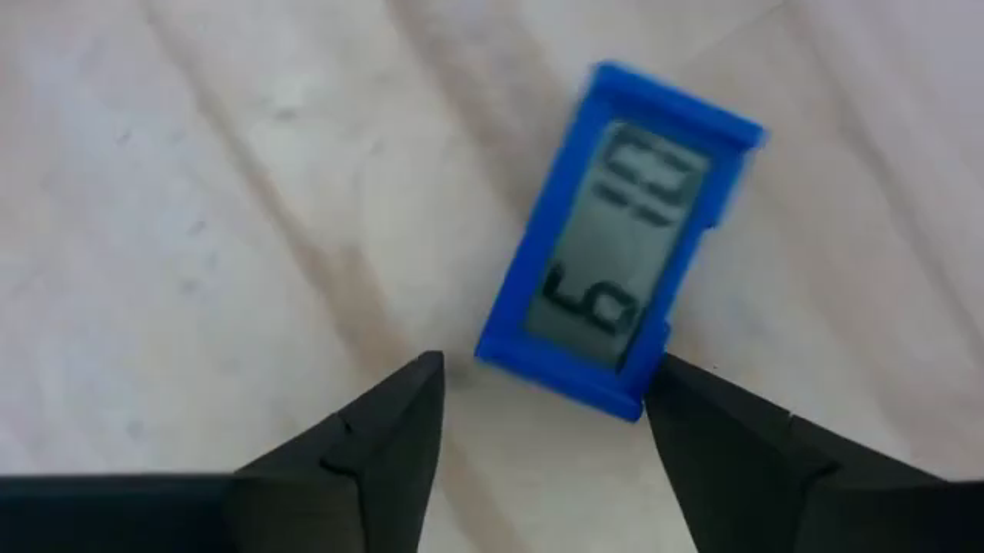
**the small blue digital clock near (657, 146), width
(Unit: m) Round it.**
Best guess: 0.03 metres.

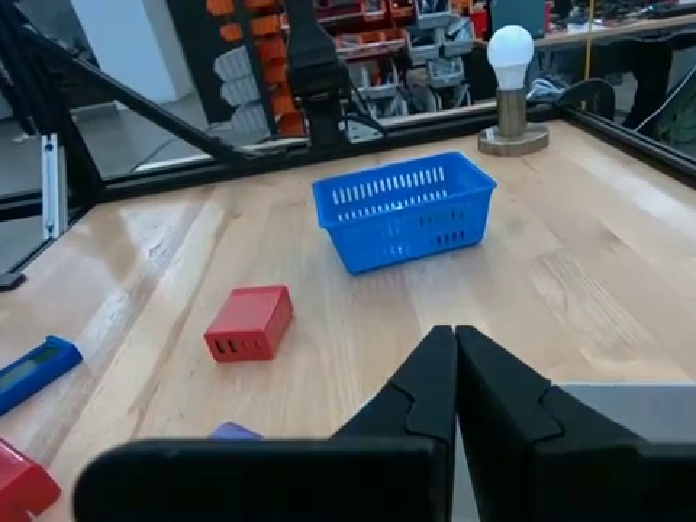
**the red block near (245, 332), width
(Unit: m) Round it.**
Best guess: 0.06 metres.

